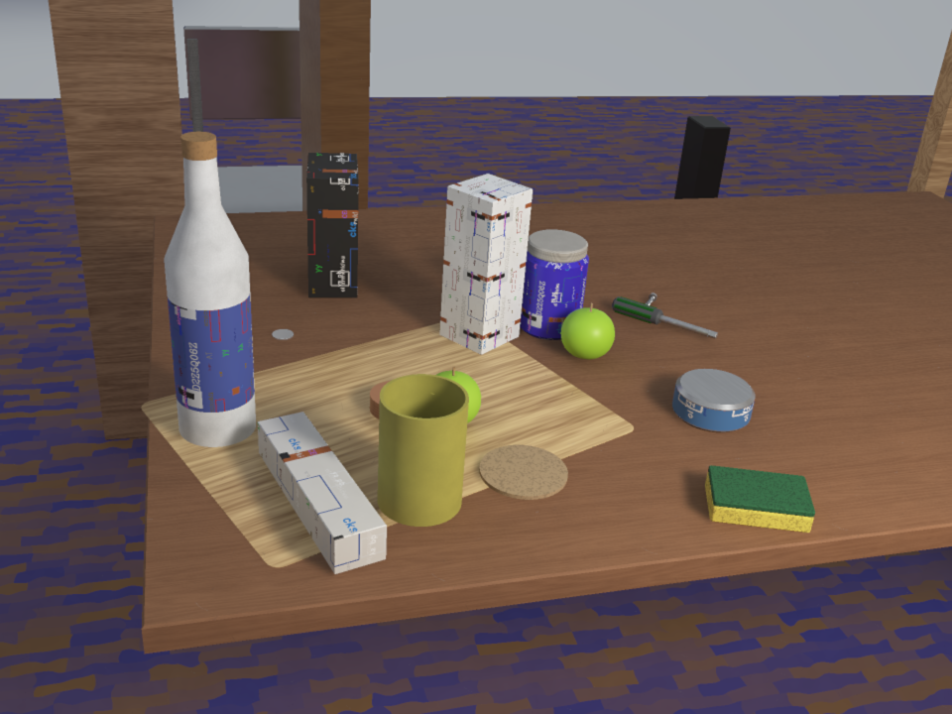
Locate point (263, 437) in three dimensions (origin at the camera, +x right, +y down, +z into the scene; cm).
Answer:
(-20.3, 7.7, 98.3)

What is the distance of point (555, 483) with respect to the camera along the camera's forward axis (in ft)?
3.248

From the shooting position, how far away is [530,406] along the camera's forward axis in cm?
112.0

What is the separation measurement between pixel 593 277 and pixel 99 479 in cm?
144.9

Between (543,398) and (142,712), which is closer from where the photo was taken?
(543,398)

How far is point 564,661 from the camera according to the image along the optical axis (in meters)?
1.966

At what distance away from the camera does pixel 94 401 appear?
8.744ft

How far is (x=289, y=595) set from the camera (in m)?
0.837

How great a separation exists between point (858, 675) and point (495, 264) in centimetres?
130.1

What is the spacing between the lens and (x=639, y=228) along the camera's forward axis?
5.286ft

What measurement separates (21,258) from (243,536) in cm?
285.9

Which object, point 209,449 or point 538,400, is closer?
point 209,449

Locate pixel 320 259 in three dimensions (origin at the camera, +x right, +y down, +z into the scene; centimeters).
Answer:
(-19.5, -12.3, 129.6)

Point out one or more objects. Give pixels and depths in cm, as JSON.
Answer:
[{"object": "mug", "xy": [421, 449], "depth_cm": 88.5}, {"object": "jar", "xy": [552, 282], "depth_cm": 121.6}]

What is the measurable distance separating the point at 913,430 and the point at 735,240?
54.0 centimetres

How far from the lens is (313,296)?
1.319m

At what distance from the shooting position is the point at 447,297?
1220 mm

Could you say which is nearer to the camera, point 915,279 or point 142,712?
point 915,279
